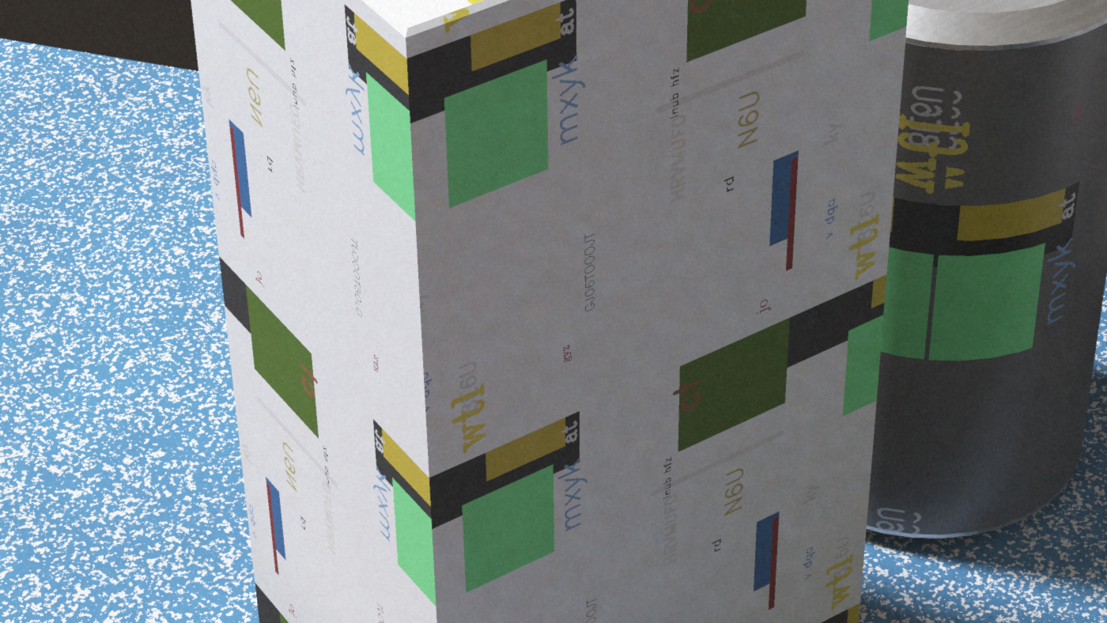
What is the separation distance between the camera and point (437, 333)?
0.388m

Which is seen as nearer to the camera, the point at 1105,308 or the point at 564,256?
the point at 564,256

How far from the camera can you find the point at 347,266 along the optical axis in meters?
0.401

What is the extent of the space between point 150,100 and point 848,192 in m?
0.285

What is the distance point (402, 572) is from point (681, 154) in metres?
0.081

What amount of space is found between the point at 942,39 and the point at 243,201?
0.124 m

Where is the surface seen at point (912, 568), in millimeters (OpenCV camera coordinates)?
(70, 50, 538)

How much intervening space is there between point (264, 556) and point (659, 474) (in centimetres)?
8.4

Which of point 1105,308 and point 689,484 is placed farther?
point 1105,308

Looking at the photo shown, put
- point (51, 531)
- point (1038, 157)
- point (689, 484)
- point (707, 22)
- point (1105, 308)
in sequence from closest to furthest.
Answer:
point (707, 22) → point (689, 484) → point (1038, 157) → point (51, 531) → point (1105, 308)

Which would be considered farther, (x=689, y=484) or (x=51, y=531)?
(x=51, y=531)

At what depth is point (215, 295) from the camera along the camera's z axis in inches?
23.93

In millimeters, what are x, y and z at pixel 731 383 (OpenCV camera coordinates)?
(28, 11, 432)

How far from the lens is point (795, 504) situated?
0.459 meters

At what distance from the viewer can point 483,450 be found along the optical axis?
0.407 m

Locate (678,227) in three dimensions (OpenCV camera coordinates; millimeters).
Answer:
(18, -12, 405)

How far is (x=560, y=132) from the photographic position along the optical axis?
381 millimetres

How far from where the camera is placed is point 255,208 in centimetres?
42.4

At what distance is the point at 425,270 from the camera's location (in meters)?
0.380

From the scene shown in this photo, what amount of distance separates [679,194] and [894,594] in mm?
156

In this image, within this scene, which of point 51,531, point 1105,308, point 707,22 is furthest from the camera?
point 1105,308

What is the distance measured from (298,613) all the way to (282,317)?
0.226ft

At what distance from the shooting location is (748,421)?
1.442ft
